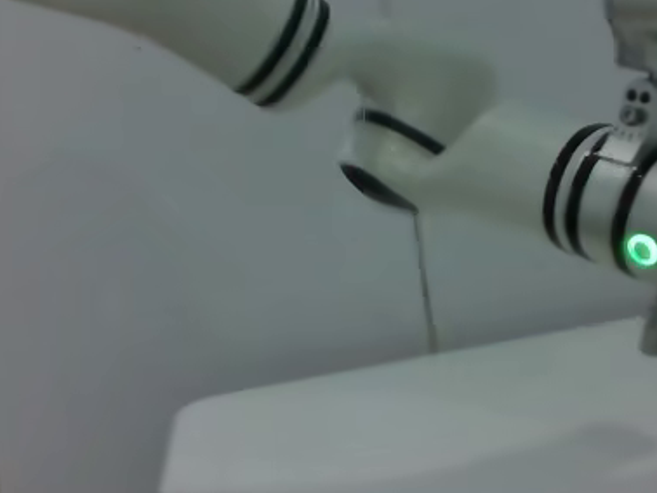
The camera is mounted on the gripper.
Is the gap between the camera and the point at [564, 238] smaller than 97 centimeters? -> yes
Is the gap between the camera and the point at [586, 247] smaller than 20 centimeters? -> no
Is the gap between the camera and the point at [145, 356] smaller than 200 centimeters? -> yes
